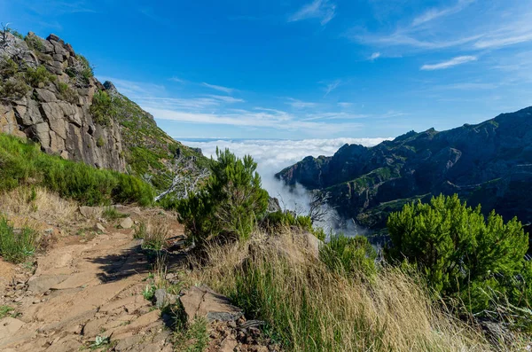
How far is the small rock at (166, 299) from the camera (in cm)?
335.6
